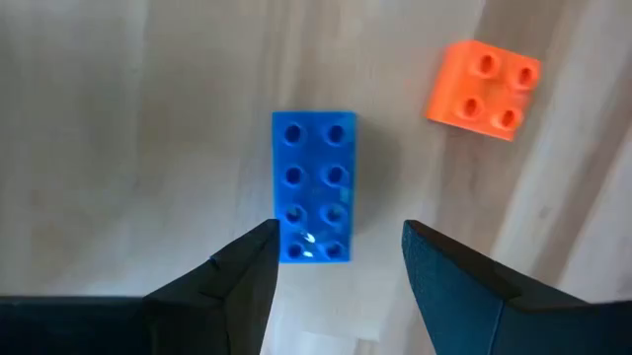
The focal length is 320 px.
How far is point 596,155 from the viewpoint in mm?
151

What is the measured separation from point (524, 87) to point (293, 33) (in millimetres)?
92

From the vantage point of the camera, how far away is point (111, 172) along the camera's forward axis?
140 mm

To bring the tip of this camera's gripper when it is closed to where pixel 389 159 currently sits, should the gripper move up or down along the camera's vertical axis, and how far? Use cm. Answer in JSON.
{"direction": "up", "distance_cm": 2.9}

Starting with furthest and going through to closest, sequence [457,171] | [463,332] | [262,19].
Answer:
[457,171] > [262,19] > [463,332]

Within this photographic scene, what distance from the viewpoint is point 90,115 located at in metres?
0.134

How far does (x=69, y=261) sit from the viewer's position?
150 millimetres

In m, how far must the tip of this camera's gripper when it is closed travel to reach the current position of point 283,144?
0.042

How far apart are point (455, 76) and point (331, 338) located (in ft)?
0.459

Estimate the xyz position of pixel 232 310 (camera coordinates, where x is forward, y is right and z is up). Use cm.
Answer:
(6.0, -1.6, -2.4)

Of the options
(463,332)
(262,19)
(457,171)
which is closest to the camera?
(463,332)

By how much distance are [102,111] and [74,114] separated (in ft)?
0.038

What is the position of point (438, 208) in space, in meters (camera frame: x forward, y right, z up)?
(0.153, 0.058, -0.013)

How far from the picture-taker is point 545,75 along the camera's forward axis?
14.0 cm

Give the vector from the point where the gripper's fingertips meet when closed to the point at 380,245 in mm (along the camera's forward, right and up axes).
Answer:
(47, 20, -12)

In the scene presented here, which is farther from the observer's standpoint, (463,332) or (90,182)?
(90,182)

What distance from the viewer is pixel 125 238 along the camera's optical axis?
0.148m

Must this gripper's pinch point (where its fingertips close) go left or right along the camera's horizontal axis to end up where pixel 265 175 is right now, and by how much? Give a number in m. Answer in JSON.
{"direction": "left", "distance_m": 0.034}

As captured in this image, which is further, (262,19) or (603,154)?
(603,154)

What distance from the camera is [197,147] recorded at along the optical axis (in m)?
0.140

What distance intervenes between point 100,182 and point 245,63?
8.4cm

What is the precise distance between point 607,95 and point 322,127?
0.437ft

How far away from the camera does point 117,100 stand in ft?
0.436

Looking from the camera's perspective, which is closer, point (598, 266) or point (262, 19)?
point (262, 19)

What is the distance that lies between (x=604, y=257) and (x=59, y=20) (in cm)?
27.5

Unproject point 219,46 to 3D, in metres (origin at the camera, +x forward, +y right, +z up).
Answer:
(0.130, -0.040, 0.055)

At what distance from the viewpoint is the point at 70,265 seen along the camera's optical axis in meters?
0.151
